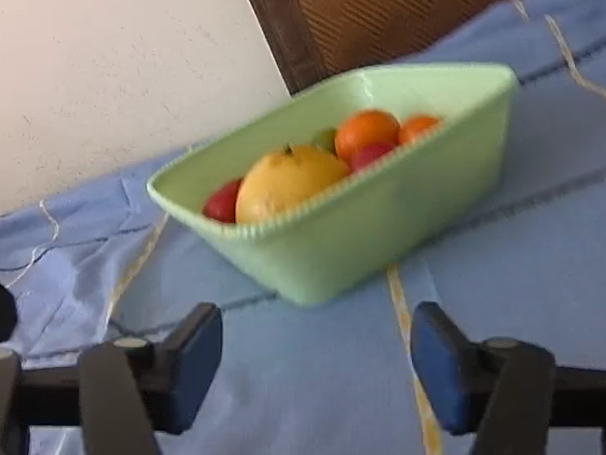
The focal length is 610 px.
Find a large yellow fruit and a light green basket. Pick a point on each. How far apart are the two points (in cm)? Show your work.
Large yellow fruit: at (284, 176), depth ~ 27.3 cm
Light green basket: at (365, 220), depth ~ 25.5 cm
Difference across the image ~ 3.9 cm
Depth difference = 27.3 - 25.5 = 1.8 cm
Distance = sqrt(difference across the image**2 + depth difference**2) = sqrt(3.9**2 + 1.8**2) = 4.3 cm
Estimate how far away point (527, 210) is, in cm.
27.6
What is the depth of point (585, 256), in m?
0.228
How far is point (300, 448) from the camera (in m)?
0.194
